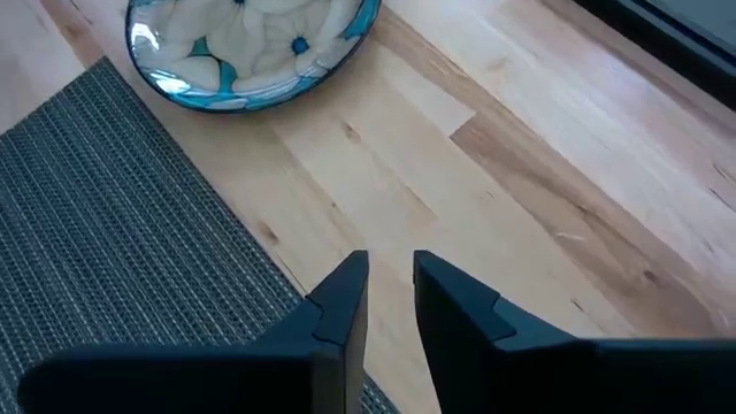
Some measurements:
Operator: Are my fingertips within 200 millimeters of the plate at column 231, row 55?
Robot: no
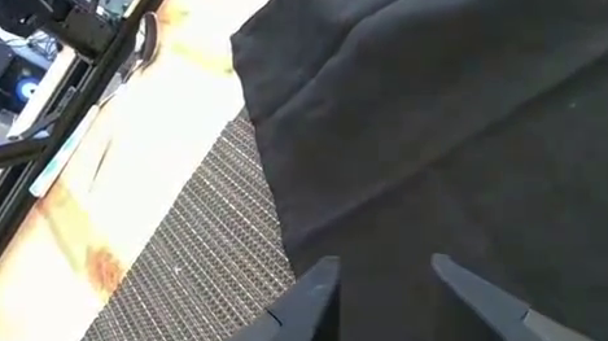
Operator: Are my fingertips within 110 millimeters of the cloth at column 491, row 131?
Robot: no
